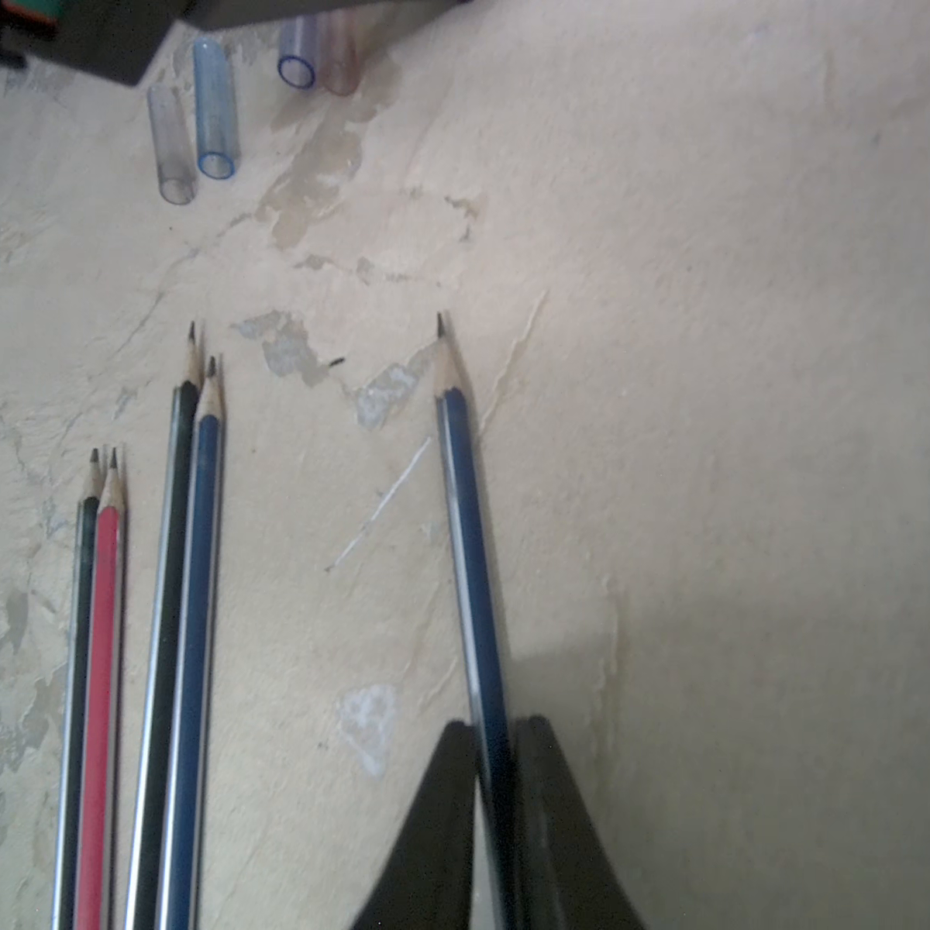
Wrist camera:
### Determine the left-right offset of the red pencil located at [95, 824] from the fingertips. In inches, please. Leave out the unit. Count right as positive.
-4.2

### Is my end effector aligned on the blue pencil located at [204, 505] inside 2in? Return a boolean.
False

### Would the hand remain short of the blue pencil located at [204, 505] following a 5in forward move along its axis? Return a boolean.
False

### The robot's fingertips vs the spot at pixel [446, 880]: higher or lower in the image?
Higher

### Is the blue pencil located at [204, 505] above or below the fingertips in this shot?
Above

